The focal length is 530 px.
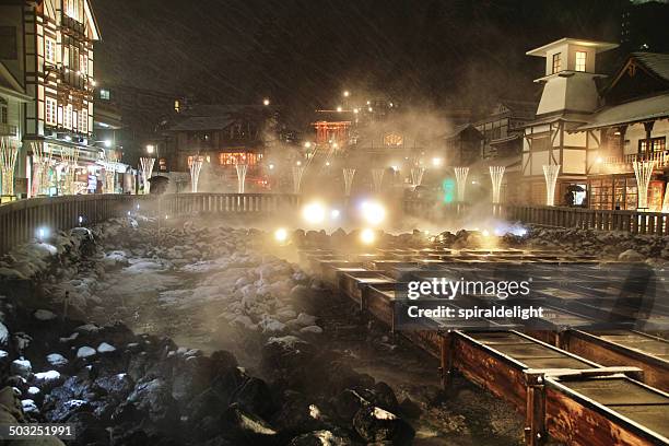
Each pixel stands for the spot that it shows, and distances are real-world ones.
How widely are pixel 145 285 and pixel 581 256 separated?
15968 millimetres

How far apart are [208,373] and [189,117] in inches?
2349

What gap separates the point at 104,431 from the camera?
22.1 ft

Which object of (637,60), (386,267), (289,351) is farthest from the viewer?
(637,60)

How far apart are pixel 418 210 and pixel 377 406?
3109 centimetres

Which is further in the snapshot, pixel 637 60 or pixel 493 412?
pixel 637 60

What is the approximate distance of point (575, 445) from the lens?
537cm

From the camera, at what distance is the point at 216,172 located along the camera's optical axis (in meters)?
60.5

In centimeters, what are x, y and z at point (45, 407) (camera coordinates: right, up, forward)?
(-413, -263, 754)

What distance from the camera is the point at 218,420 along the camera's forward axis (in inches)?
278

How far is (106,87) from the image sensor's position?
5625cm

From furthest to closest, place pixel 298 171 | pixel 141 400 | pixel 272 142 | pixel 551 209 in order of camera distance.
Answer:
pixel 272 142
pixel 298 171
pixel 551 209
pixel 141 400

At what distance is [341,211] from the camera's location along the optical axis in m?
40.3

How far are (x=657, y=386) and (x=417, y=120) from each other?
208ft

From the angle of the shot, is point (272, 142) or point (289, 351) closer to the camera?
point (289, 351)

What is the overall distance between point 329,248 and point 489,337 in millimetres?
14847

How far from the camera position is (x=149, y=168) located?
4984 cm

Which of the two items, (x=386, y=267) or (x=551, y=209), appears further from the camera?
(x=551, y=209)

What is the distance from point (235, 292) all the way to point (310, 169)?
4859 centimetres

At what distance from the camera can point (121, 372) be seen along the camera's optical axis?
347 inches

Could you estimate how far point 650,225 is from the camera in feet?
69.7

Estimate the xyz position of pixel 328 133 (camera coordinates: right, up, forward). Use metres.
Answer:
(-0.83, 12.30, 72.75)

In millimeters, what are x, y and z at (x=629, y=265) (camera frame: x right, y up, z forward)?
(10115, -1445, 18094)
